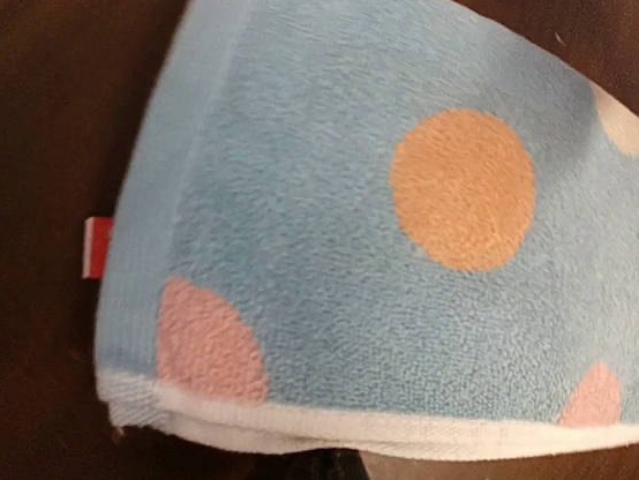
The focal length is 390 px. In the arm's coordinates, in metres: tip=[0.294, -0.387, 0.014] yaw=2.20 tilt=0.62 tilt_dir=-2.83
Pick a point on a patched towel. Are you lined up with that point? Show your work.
Patched towel: pixel (398, 234)
Going straight down, the gripper lands at: (324, 446)
Error right in the picture ~ 0.020 m
Error up in the picture ~ 0.057 m
Picture right, in the arm's axes = (cos(yaw), sin(yaw)) = (cos(2.20), sin(2.20)) = (-0.589, 0.808)
Picture up, in the arm's axes = (-sin(yaw), cos(yaw)) = (-0.808, -0.589)
Move = error right * picture right + error up * picture up = 0.020 * (-0.589, 0.808) + 0.057 * (-0.808, -0.589) = (-0.058, -0.017) m
Goal = tip + move = (0.294, -0.387) + (-0.058, -0.017) = (0.236, -0.404) m
Distance to move = sqrt((-0.058)**2 + (-0.017)**2) = 0.060 m
Lined up (within 0.02 m)? 0.060 >= 0.02, so no
